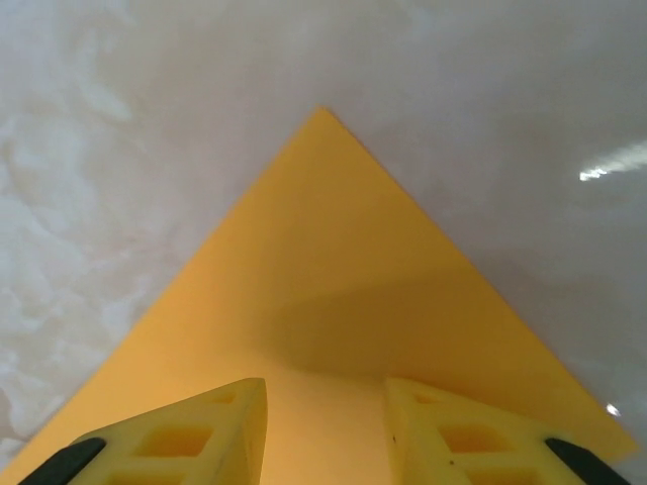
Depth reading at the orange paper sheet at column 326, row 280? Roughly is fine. about 94 mm
